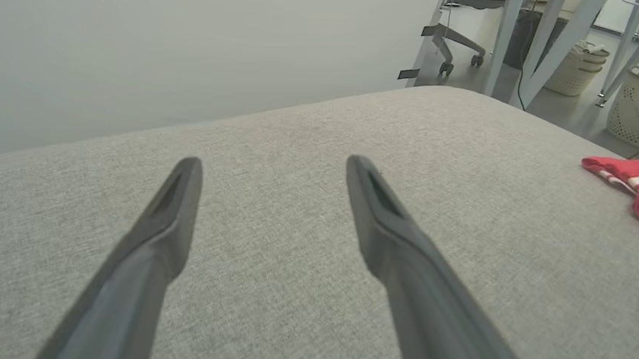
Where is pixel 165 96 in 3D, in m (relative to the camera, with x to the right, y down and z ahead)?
(-0.218, -0.118, 0.487)

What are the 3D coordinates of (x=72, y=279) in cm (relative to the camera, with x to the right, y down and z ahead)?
(-11.0, 4.6, 15.2)

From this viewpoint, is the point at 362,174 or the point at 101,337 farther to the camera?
the point at 362,174

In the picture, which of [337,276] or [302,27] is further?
[302,27]

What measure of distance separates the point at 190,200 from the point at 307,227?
136mm

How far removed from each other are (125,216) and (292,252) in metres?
0.094

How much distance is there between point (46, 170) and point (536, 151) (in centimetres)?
44.1

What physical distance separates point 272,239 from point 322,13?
47.6 centimetres

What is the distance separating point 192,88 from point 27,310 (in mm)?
419

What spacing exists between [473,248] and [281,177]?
0.127m

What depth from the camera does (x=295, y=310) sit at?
17.3cm

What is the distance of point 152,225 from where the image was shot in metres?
0.075

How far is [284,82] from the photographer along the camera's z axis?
0.609m

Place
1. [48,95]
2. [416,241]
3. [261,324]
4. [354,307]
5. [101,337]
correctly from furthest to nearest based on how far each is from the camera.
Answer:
[48,95] > [354,307] > [261,324] > [416,241] > [101,337]

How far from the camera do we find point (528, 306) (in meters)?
0.217

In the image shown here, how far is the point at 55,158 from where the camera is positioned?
0.726 feet

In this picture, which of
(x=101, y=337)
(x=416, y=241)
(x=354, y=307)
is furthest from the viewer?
(x=354, y=307)

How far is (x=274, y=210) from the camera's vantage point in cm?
22.4

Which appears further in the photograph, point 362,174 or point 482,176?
point 482,176

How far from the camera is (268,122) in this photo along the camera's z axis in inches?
13.52

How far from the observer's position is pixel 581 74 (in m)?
1.851

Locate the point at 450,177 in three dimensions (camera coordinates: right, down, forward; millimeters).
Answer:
(103, -2, 312)

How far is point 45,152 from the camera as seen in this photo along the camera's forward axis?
23.2 cm
